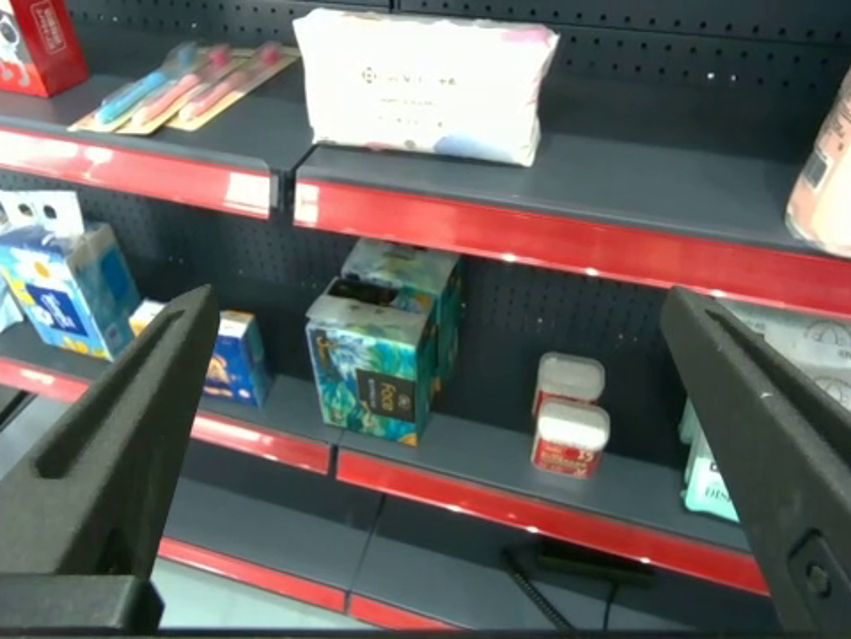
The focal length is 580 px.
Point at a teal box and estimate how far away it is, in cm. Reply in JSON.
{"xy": [68, 276], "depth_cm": 72.7}
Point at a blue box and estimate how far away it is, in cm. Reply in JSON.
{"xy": [236, 380], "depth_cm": 74.5}
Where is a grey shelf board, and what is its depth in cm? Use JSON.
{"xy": [256, 139], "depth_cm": 51.6}
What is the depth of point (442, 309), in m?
0.701
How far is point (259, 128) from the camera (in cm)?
53.0
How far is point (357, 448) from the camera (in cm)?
73.3
